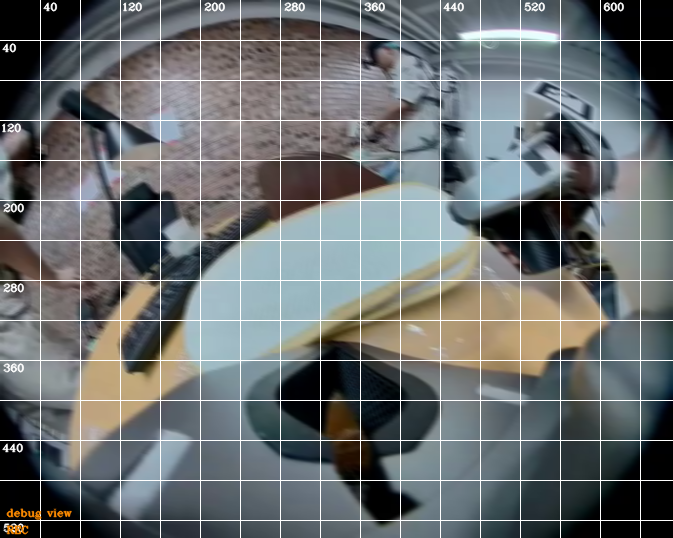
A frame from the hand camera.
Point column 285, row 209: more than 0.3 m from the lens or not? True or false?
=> false
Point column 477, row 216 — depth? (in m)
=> 0.082
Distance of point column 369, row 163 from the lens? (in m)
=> 1.053
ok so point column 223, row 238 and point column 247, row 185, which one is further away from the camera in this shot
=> point column 247, row 185
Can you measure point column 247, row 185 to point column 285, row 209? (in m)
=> 1.380
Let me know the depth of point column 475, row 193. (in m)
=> 0.081
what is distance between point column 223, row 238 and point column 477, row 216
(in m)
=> 0.361
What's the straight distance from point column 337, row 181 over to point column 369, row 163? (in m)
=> 1.153
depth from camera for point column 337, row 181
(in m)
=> 0.163
